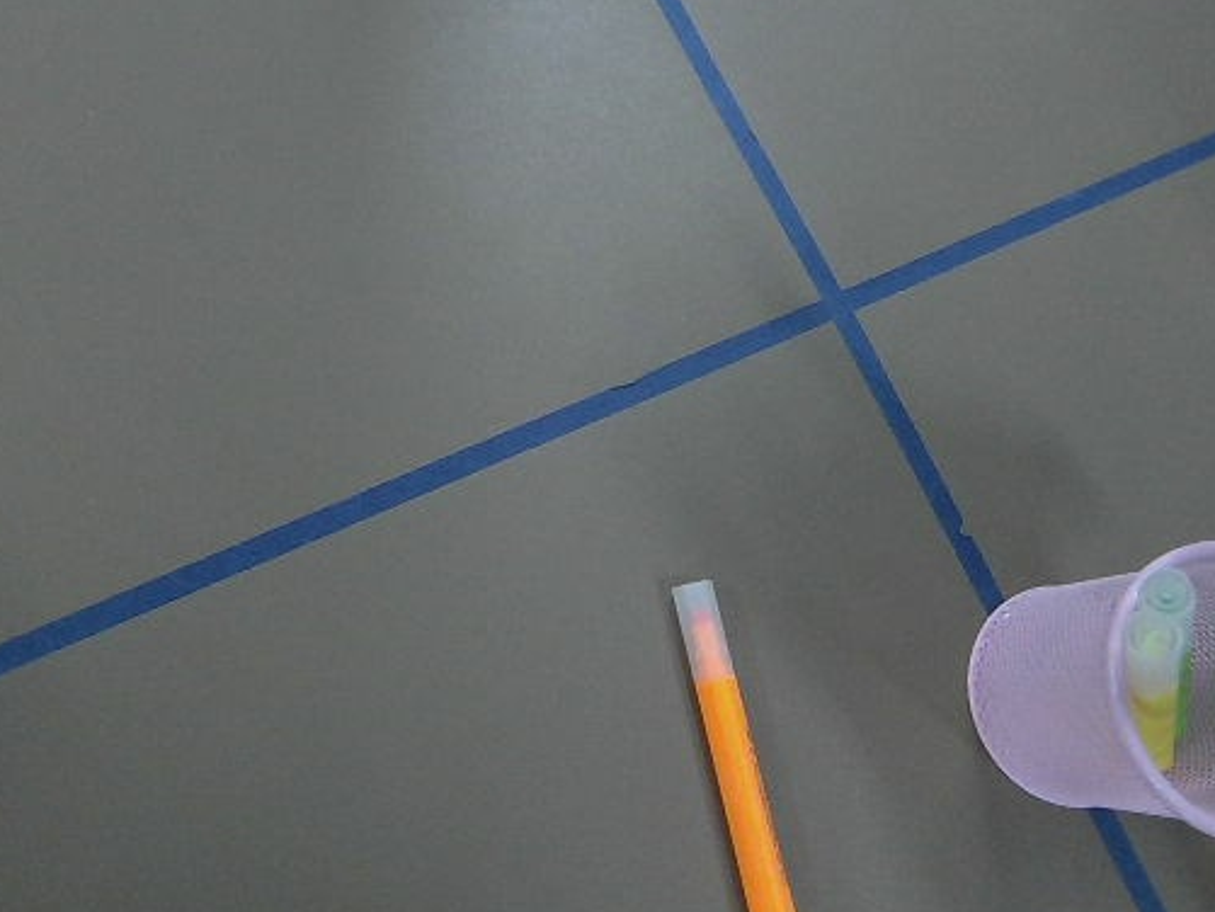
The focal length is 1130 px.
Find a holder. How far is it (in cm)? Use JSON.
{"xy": [1073, 733], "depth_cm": 36.8}
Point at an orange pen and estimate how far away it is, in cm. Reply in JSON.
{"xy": [733, 767], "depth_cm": 39.8}
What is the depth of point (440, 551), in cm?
41.7
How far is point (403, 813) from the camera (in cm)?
39.1
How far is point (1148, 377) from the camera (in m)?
0.479
